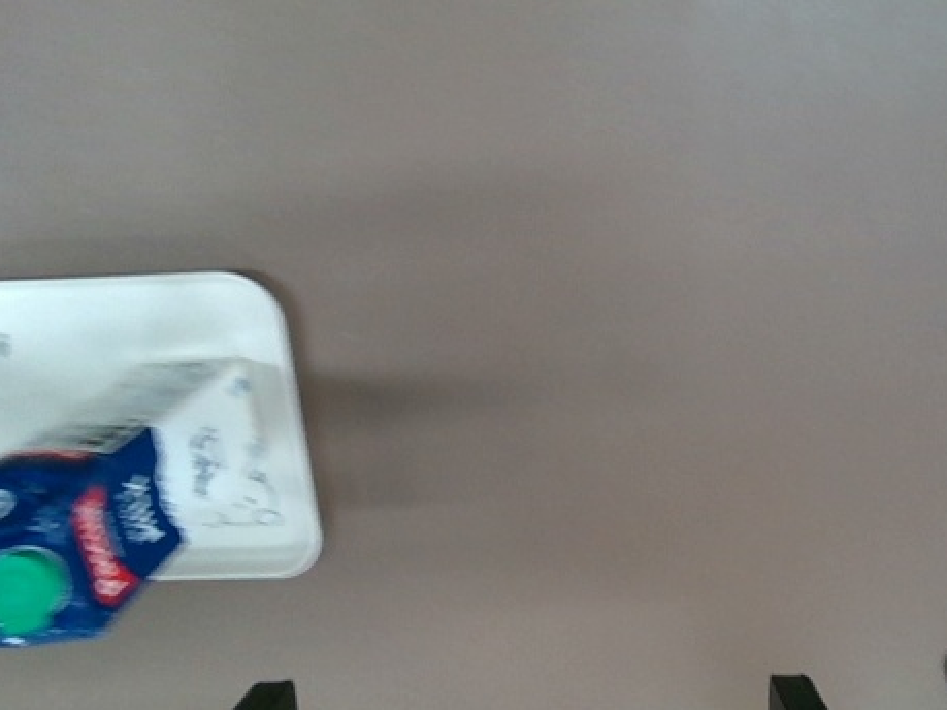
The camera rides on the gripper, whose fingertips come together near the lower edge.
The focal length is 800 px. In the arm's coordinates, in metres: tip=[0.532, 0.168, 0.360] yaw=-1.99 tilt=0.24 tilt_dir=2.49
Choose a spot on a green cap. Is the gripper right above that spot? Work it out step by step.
Green cap: pixel (19, 587)
Going straight down, the gripper lands at: (594, 296)
Gap right in the picture ≈ -0.243 m
Gap up in the picture ≈ -0.079 m
Picture right, in the arm's axes = (cos(yaw), sin(yaw)) = (cos(-1.99), sin(-1.99)) = (-0.407, -0.913)
Picture up, in the arm's axes = (-sin(yaw), cos(yaw)) = (0.913, -0.407)
Move = gap right · picture right + gap up · picture up = -0.243 · (-0.407, -0.913) + (-0.079) · (0.913, -0.407) = (0.027, 0.254) m
Target = tip + move = (0.532, 0.168) + (0.027, 0.254) = (0.559, 0.422) m
Distance to move = √(0.027² + 0.254²) = 0.255 m
Lined up (within 0.02 m)? 0.255 ≥ 0.02, so no
